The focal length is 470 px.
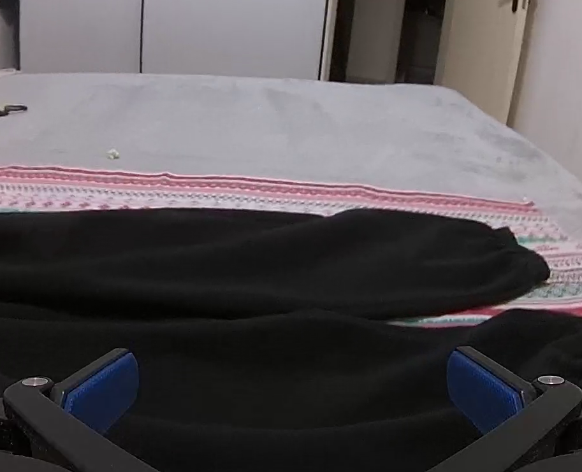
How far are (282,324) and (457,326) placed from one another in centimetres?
16.2

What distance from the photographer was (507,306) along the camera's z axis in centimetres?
43.5

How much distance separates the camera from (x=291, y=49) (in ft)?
6.407

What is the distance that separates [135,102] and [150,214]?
0.673 m

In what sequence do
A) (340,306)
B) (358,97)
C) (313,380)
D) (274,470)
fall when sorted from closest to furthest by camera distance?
(274,470)
(313,380)
(340,306)
(358,97)

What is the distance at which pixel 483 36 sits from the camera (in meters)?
1.974

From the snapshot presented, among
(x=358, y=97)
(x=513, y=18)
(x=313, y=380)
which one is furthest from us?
(x=513, y=18)

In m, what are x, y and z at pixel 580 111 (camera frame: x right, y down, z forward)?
(1.021, -0.445, 1.422)

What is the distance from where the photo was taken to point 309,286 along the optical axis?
0.423 meters

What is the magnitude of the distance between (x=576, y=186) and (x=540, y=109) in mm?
1105

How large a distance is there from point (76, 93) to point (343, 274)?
1006 millimetres

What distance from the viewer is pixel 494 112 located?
1.935 m

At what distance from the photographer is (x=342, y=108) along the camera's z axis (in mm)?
1115

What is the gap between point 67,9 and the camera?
1833 mm

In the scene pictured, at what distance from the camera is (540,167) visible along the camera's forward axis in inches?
32.25

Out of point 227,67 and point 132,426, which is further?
point 227,67

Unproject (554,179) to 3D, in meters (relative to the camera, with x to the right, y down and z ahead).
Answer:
(0.485, -0.106, 0.779)

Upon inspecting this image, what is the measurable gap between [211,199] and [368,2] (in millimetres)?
3033

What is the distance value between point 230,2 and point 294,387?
1.894m

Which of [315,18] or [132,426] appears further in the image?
[315,18]

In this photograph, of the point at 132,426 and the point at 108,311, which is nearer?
the point at 132,426

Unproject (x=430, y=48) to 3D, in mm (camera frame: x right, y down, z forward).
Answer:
(1038, -1405, 3267)

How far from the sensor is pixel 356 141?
0.878 m
